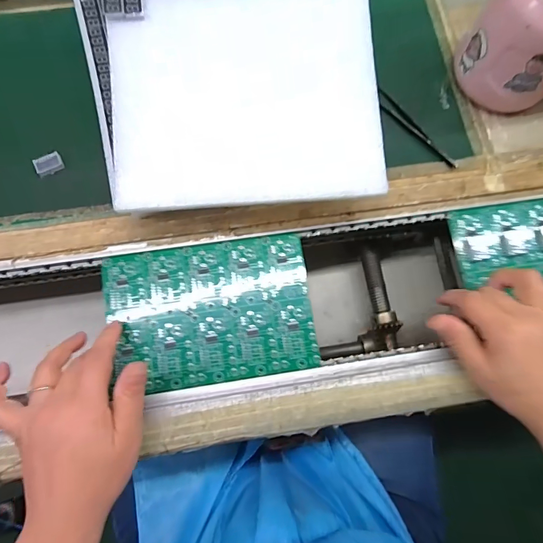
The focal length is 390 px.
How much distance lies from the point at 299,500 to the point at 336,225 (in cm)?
30.9

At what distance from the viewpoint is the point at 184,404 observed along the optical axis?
0.325 metres

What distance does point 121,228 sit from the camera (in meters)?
0.352

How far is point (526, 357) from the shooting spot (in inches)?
11.30

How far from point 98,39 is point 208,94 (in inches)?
4.16

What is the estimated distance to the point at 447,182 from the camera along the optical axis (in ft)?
1.233

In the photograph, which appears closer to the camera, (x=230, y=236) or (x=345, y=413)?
(x=345, y=413)

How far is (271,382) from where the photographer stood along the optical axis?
335 mm

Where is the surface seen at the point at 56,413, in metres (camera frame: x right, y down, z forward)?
(-0.149, 0.099, 0.270)

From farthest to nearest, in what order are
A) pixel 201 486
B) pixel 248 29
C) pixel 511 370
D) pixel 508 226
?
1. pixel 201 486
2. pixel 508 226
3. pixel 248 29
4. pixel 511 370

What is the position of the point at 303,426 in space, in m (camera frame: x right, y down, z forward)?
(0.026, 0.129, 0.324)

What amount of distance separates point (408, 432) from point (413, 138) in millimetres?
387

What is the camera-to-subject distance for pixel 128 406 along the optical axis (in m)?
0.282

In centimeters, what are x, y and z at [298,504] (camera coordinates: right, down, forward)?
(3.0, 25.7, 43.0)

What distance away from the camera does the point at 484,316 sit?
1.014 feet

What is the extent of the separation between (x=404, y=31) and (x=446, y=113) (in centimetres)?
11.3

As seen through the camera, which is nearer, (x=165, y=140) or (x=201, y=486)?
(x=165, y=140)

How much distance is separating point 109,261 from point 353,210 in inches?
9.13

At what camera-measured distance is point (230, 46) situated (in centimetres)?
32.3

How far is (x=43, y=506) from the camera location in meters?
0.261

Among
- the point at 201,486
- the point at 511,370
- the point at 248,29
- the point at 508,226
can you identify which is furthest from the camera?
the point at 201,486

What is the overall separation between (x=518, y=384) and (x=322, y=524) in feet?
0.825

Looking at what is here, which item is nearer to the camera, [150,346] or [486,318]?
[486,318]
